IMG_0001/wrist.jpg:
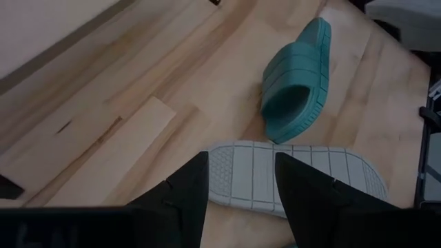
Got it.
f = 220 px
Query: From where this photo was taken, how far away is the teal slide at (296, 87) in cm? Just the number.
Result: 27.9
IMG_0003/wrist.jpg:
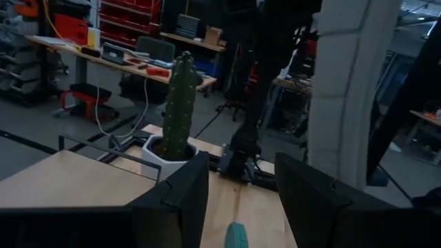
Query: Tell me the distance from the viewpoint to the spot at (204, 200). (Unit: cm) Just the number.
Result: 9.1
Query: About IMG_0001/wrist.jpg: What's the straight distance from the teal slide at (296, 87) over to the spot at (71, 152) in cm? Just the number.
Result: 28.3
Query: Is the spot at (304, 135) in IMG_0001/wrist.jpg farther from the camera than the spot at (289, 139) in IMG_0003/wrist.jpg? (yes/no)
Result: No
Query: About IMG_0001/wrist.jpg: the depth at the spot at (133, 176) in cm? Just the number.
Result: 27.5
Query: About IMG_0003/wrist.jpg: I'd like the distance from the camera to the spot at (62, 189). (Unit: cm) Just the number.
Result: 34.7
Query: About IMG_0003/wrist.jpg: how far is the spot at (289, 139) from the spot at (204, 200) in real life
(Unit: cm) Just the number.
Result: 309.4
